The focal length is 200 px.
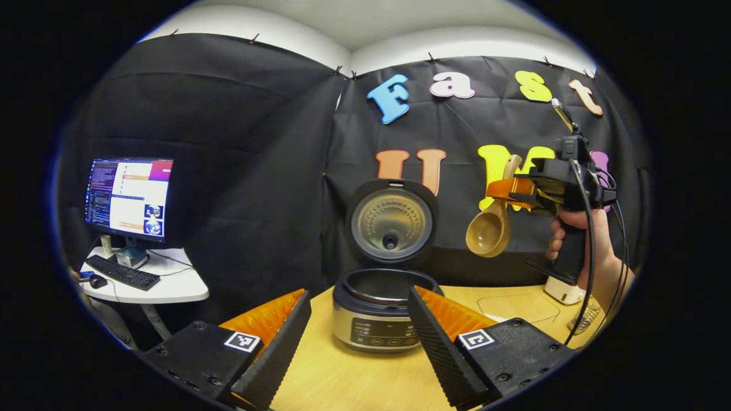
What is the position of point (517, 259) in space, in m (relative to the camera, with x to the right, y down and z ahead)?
(0.578, 0.229, 0.567)

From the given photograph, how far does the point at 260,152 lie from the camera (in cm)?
77.4

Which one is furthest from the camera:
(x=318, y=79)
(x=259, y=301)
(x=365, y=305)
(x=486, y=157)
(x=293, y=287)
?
(x=318, y=79)

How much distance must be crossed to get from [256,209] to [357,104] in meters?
0.86

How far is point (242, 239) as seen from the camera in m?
0.72

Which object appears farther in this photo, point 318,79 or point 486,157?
point 318,79

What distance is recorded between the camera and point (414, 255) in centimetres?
47.0

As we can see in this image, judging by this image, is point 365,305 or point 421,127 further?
point 421,127

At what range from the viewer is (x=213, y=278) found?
1.993 feet

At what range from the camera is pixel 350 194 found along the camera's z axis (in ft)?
3.02

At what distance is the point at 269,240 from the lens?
2.629 ft

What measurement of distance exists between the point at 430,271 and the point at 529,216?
18.56 inches

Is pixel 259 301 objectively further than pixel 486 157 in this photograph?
Yes

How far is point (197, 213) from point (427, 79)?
1302 millimetres

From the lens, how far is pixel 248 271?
724mm

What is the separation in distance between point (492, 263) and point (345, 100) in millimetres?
1242

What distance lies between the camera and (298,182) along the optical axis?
2.984ft

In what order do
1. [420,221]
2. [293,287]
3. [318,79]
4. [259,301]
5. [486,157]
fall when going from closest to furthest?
1. [420,221]
2. [486,157]
3. [259,301]
4. [293,287]
5. [318,79]

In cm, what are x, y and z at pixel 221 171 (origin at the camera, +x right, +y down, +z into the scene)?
(-59.6, -16.4, 65.4)

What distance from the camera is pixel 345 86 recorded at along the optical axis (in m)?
1.09

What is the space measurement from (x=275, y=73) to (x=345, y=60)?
65.8cm

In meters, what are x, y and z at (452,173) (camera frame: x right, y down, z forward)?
(0.352, -0.147, 0.744)

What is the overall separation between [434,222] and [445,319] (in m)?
0.39
